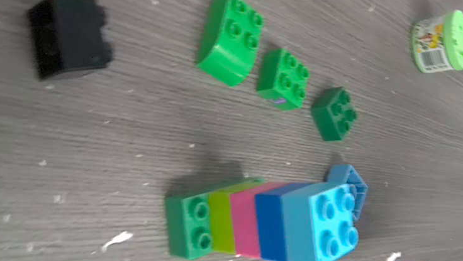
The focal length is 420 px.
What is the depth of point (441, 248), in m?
0.544
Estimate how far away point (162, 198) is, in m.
0.243
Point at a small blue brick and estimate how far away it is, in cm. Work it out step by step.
Location: (268, 205)
Opposite edges: (262, 257), (284, 186)
Apparent span = sqrt((284 - 262)**2 + (257 - 186)**2) = 74 px
Physical span ~ 3.7 cm
Distance = focal length * physical span / apparent span = 420 * 3.7 / 74 = 21.0 cm
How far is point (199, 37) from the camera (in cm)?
27.4
